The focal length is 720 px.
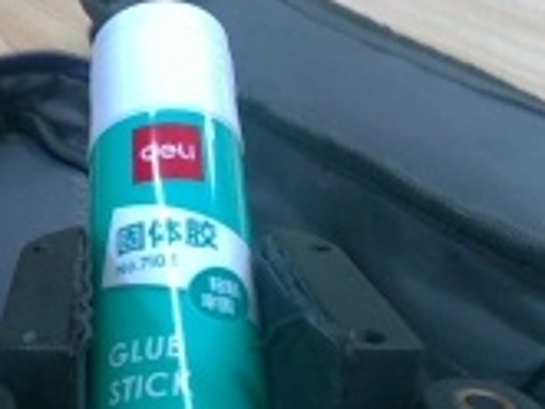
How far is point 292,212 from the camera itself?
20.9cm

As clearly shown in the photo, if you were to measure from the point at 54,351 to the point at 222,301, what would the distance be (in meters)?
0.028

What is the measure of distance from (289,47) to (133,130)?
0.146 m

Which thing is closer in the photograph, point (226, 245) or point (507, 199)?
point (226, 245)

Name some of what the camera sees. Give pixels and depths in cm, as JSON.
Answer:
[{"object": "glue stick", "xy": [170, 262], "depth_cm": 9.2}]

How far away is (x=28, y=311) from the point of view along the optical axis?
0.075m

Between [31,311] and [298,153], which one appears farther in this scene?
[298,153]

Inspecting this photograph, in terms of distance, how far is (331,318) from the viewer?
80mm

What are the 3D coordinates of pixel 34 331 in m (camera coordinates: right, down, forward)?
(-0.025, 0.013, 0.071)

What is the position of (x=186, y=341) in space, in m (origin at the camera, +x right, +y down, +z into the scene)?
(-0.010, 0.017, 0.086)

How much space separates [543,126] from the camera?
0.793 ft

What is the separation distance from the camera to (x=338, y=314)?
0.263 ft

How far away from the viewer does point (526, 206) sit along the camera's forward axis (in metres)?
0.192

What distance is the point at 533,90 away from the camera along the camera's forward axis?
290 mm

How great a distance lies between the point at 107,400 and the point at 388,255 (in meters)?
0.122

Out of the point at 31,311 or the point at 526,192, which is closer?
the point at 31,311

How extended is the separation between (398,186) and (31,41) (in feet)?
0.556

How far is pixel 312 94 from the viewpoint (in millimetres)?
221
